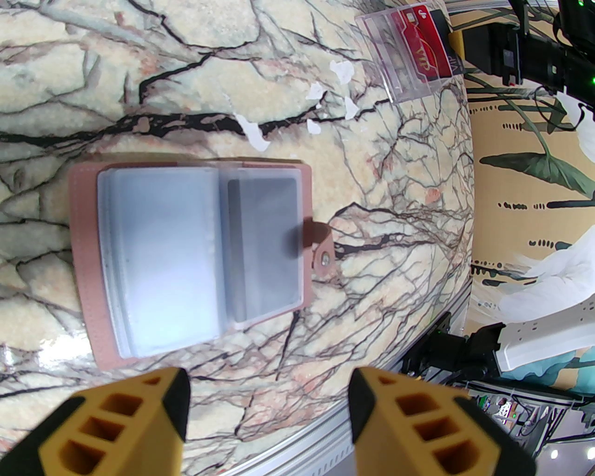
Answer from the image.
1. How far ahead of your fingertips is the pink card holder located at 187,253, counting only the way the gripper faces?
7.2 cm.
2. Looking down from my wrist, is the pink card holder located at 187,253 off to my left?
Yes.
